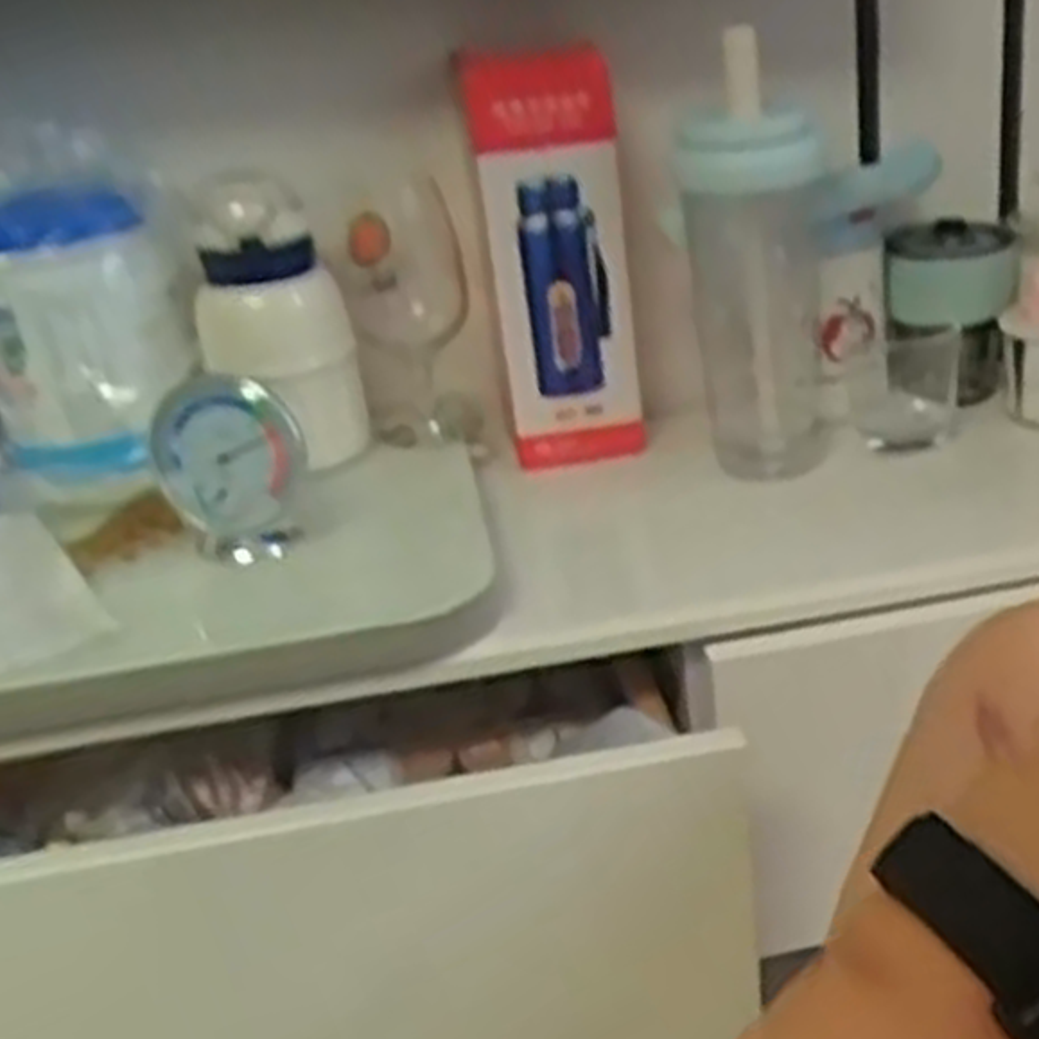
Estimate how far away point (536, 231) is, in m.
0.858
